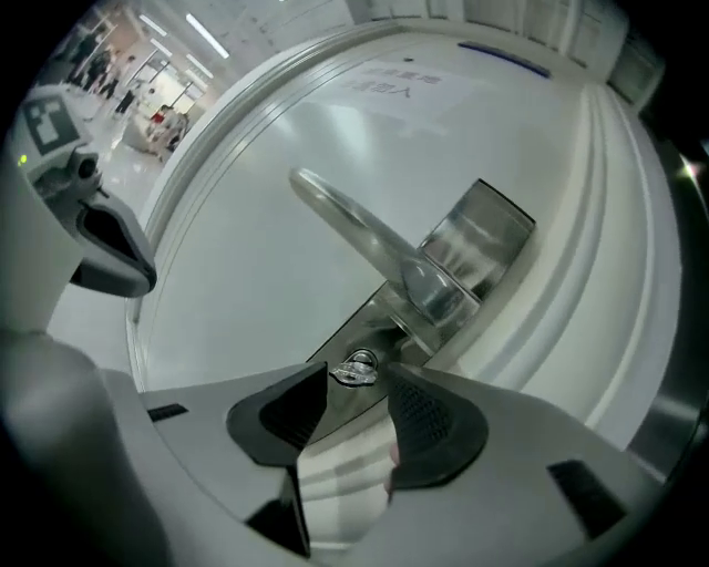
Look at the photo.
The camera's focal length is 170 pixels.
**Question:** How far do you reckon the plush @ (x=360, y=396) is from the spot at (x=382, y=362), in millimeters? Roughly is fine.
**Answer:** not in the image

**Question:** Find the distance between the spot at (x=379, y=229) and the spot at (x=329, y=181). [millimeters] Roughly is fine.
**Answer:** 145

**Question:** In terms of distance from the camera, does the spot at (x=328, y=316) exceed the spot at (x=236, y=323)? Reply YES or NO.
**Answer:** NO

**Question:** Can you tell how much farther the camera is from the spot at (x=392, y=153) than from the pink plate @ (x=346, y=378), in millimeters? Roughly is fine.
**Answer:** not in view

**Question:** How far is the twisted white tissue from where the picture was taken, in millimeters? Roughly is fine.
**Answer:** no twisted white tissue in this image

